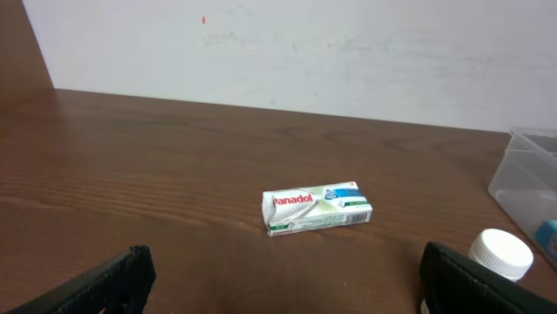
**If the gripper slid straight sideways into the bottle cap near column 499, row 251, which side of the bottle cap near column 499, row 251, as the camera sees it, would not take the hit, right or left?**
right

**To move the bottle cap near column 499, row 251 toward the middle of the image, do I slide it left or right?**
left

